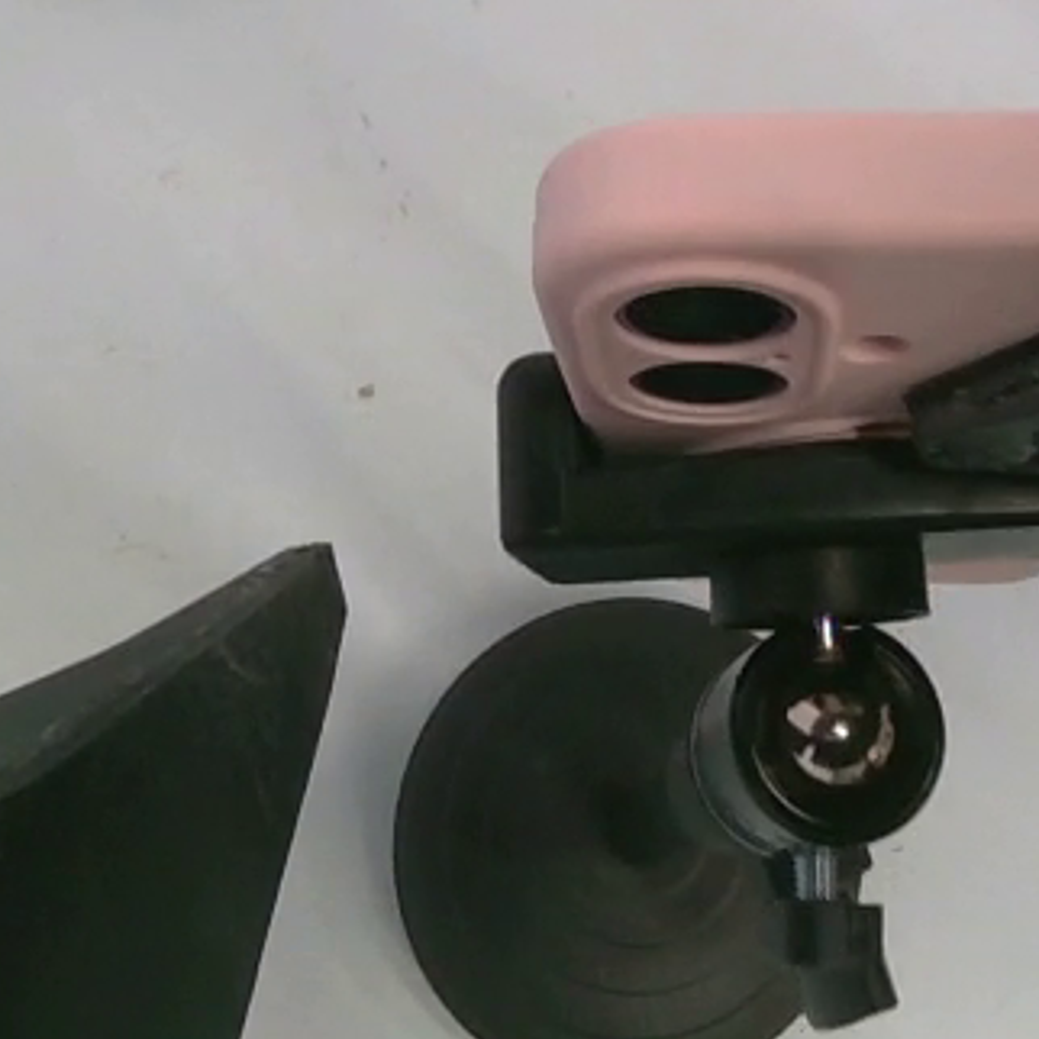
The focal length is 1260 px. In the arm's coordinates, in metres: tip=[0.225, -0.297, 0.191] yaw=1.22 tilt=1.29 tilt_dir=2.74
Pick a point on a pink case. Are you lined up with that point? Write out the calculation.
Pink case: at (801, 262)
Where the gripper would land if lowered straight down: (692, 544)
Error right in the picture ≈ 0.002 m
Error up in the picture ≈ 0.010 m
Picture right, in the arm's axes = (cos(yaw), sin(yaw)) = (cos(1.22), sin(1.22)) = (0.344, 0.939)
Picture up, in the arm's axes = (-sin(yaw), cos(yaw)) = (-0.939, 0.344)
Move = error right × picture right + error up × picture up = 0.002 × (0.344, 0.939) + 0.010 × (-0.939, 0.344) = (-0.009, 0.005) m
New position = tip + move = (0.225, -0.297) + (-0.009, 0.005) = (0.216, -0.292) m
Length of the move = √((-0.009)² + 0.005²) = 0.010 m
Lined up (within 0.02 m)? 0.010 < 0.02, so yes
